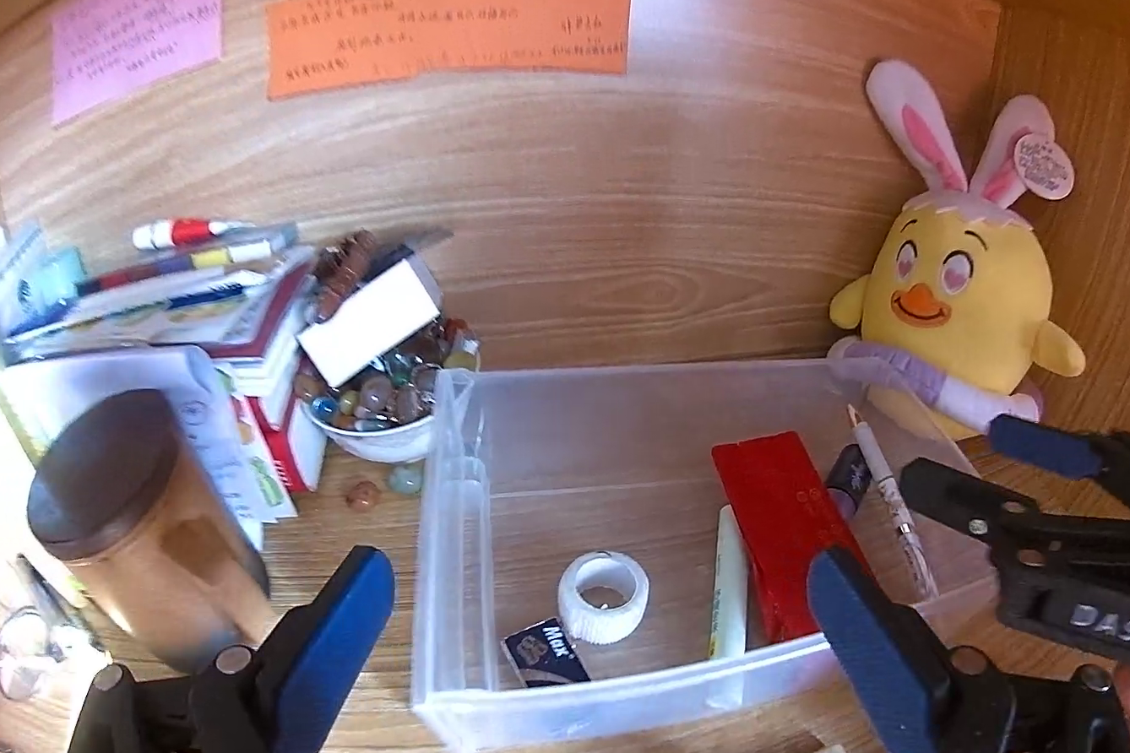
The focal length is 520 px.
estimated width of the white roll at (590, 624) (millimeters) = 38
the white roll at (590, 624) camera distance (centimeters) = 20.6
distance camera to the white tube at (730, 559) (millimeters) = 241
